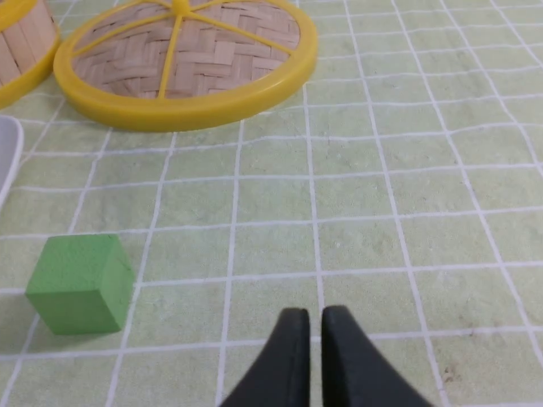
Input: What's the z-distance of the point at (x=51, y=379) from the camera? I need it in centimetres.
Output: 24.3 centimeters.
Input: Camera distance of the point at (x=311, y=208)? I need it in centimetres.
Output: 31.6 centimeters.
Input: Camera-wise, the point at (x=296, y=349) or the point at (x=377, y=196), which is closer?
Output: The point at (x=296, y=349).
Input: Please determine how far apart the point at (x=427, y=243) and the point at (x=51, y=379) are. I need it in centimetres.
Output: 20.5 centimeters.
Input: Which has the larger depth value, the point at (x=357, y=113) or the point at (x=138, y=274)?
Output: The point at (x=357, y=113).
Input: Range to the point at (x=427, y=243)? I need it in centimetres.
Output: 28.8 centimeters.
